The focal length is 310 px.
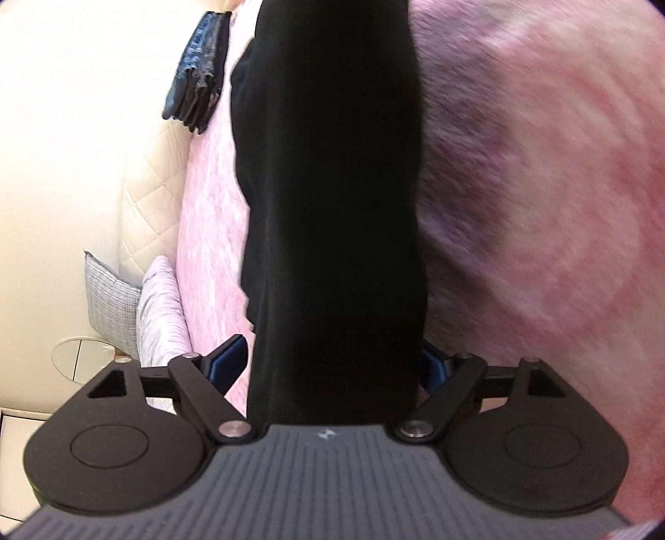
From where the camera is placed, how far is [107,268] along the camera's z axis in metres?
1.103

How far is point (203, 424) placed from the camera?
6.2 centimetres

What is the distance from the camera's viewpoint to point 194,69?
1.961ft

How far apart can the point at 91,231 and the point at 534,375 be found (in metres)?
1.623

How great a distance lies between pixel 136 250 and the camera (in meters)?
1.120

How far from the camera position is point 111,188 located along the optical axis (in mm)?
1126

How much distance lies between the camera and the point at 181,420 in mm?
61

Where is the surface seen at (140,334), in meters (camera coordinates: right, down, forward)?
(-0.672, 0.242, 0.955)

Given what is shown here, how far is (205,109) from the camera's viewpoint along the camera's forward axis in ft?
2.356

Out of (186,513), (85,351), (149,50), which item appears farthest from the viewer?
(85,351)

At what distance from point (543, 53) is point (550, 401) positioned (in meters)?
0.116

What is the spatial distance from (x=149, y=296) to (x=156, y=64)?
34.21 inches

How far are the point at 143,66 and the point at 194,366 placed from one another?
4.688ft

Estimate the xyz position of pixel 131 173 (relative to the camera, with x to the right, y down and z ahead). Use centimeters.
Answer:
(-77.1, -37.2, 100.6)

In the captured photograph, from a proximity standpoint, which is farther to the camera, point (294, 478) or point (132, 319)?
point (132, 319)

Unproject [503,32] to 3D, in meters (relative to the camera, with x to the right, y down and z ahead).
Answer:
(0.072, -0.095, 0.082)

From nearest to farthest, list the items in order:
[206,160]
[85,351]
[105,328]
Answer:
1. [206,160]
2. [105,328]
3. [85,351]

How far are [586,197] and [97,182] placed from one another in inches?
61.13

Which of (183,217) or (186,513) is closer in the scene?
(186,513)

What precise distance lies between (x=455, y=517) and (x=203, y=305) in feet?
2.319

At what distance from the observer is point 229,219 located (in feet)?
1.614

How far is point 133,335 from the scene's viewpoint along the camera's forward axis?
111.0cm

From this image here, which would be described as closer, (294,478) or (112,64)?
(294,478)
